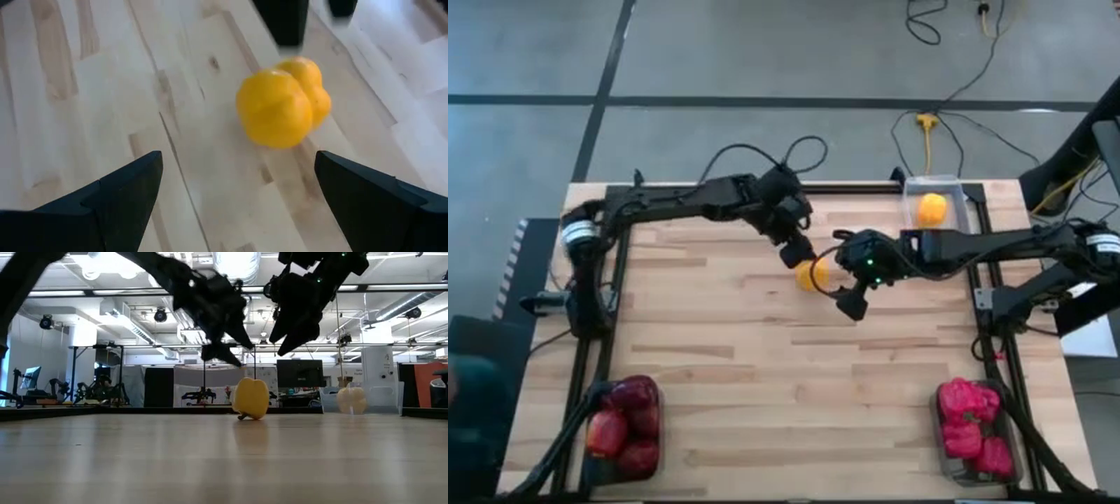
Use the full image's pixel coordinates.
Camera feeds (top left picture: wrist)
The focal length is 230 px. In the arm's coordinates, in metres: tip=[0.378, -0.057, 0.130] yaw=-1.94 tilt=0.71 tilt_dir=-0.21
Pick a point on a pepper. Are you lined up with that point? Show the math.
Pepper: pixel (280, 106)
Where the gripper would land, going straight down: (250, 186)
Error right in the image ≈ 0.026 m
Error up in the image ≈ 0.054 m
Image right, in the arm's axes = (cos(yaw), sin(yaw)) = (cos(-1.94), sin(-1.94)) = (-0.361, -0.933)
Image up, in the arm's axes = (-sin(yaw), cos(yaw)) = (0.933, -0.361)
Move = error right × image right + error up × image up = 0.026 × (-0.361, -0.933) + 0.054 × (0.933, -0.361) = (0.041, -0.044) m
New position = tip + move = (0.378, -0.057) + (0.041, -0.044) = (0.419, -0.101) m
Distance to move = √(0.041² + (-0.044)²) = 0.060 m
Lined up (within 0.02 m)? 0.060 ≥ 0.02, so no
